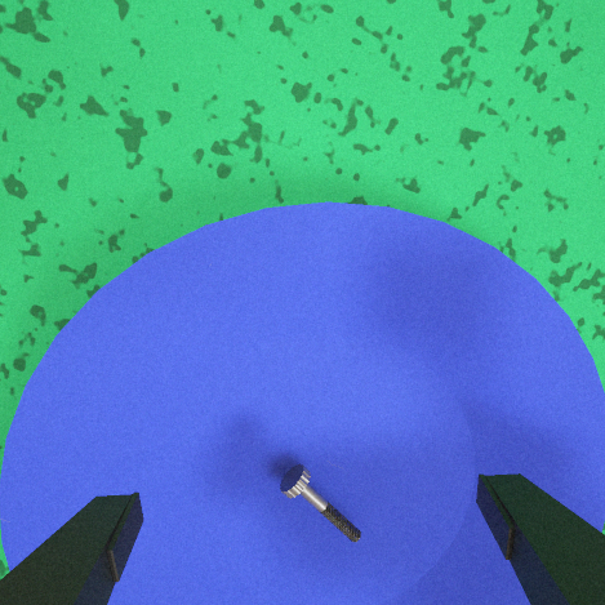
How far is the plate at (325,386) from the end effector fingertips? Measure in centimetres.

9.9 cm

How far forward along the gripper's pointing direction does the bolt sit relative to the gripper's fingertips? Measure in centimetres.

7.7 cm

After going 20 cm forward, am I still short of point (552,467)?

No

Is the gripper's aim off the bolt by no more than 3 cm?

No

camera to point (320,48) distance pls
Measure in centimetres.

18.0 cm

